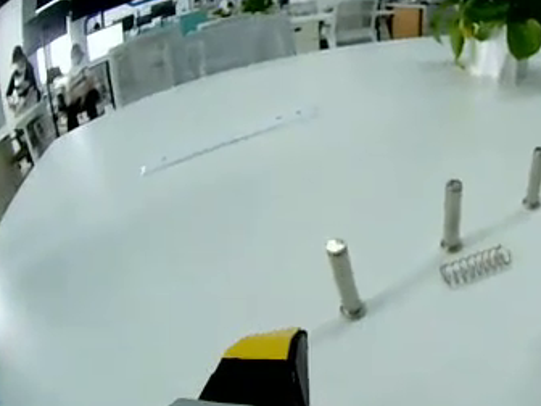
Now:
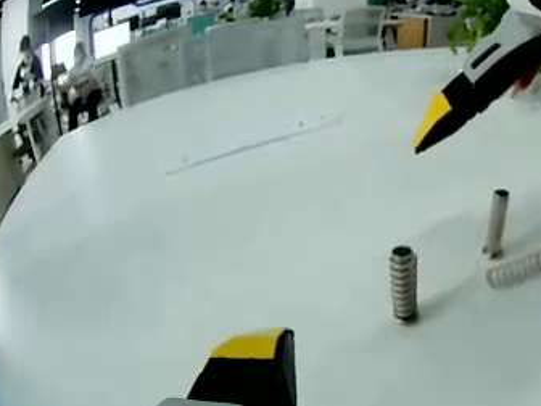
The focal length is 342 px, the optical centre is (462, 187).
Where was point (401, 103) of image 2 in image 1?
[382, 94]
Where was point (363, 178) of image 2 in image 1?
[334, 170]
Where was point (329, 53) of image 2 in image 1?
[322, 45]
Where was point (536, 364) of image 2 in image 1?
[489, 364]
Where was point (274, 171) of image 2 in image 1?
[250, 166]
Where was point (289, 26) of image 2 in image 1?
[282, 20]
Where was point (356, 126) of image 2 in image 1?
[334, 118]
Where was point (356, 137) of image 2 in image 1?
[333, 130]
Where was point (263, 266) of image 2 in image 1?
[231, 260]
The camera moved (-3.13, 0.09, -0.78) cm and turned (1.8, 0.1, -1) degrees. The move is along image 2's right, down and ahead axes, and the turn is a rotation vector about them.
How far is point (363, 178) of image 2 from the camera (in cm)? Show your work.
Same point in image 1: (334, 170)
Lens distortion: too large to triangulate
Depth ≈ 35.9 cm
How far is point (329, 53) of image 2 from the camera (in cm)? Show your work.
Same point in image 1: (322, 45)
Lens distortion: too large to triangulate
Depth ≈ 279.1 cm
